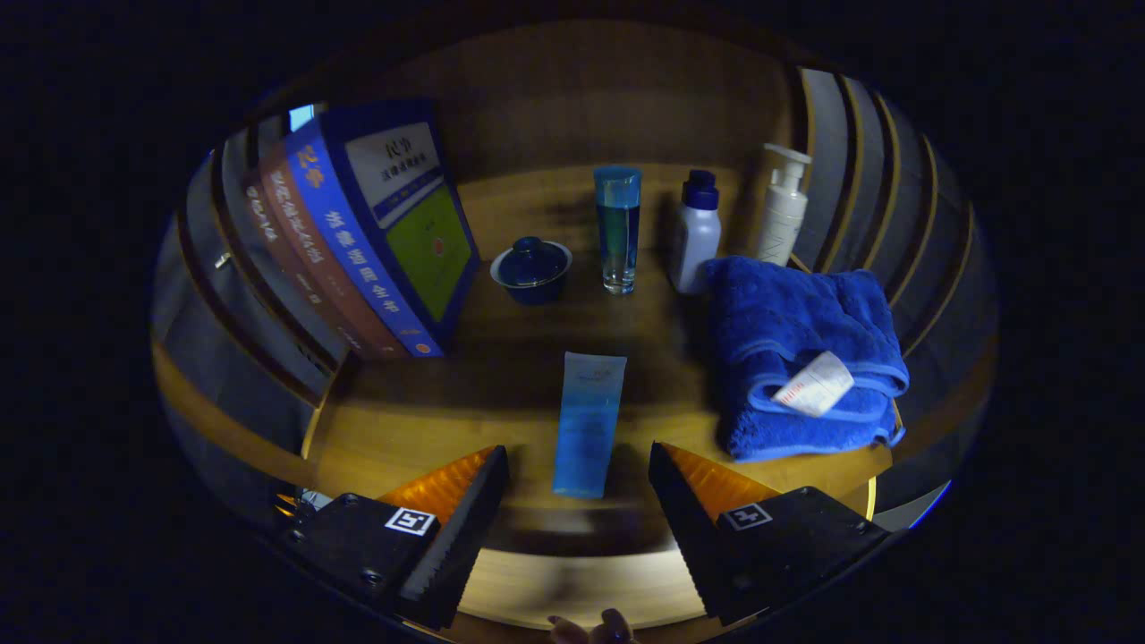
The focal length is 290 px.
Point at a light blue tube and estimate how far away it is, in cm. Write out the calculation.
Location: (585, 422)
Edge pixels: (559, 423), (615, 428)
Size in the image = √((615 − 559)² + (428 − 423)²) = 56 px
Real size ≈ 3.7 cm
Depth = focal length × real size / size in the image = 290 × 3.7 / 56 = 19.2 cm
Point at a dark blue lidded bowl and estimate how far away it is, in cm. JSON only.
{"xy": [530, 267], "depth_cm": 23.8}
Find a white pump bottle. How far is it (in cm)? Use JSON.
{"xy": [784, 207], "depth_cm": 19.3}
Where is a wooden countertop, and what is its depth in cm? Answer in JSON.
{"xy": [402, 430], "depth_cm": 19.0}
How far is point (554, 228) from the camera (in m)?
0.312
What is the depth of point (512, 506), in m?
0.150
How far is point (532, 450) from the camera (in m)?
0.177
